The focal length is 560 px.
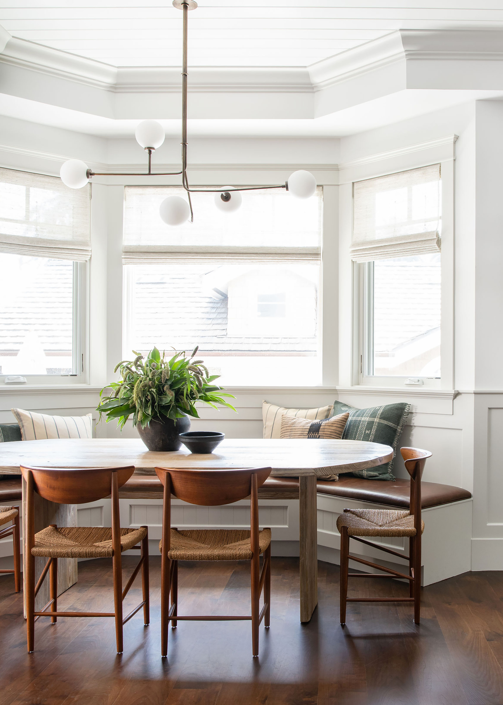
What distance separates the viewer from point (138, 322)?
4.41 metres

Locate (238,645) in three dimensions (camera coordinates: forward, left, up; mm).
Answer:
(2457, 58, -1280)

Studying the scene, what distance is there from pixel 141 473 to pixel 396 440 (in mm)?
1943

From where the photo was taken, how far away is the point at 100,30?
132 inches

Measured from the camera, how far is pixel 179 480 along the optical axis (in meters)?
2.24

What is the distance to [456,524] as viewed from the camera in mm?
3379

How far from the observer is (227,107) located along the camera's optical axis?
12.9ft

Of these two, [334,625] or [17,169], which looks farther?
[17,169]

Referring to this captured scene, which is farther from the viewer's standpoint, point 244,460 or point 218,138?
point 218,138

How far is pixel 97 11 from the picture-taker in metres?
3.17

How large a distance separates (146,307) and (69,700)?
288cm

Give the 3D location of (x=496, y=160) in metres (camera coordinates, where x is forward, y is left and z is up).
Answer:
(3.62, -1.58, 1.23)

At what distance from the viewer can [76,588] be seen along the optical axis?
309 centimetres

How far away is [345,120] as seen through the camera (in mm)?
3979

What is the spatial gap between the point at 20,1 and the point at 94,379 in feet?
8.00

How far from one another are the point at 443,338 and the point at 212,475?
7.23ft

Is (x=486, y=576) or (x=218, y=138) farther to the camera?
(x=218, y=138)

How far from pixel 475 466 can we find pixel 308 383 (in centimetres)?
138

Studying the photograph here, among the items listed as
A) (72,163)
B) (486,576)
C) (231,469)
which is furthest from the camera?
(486,576)

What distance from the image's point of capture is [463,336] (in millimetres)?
3672

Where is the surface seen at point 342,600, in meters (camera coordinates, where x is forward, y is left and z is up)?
(2.66, -0.43, -1.17)

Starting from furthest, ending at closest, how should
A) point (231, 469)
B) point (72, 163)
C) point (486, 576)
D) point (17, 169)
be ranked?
point (17, 169)
point (486, 576)
point (72, 163)
point (231, 469)

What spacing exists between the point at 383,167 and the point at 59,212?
2413mm
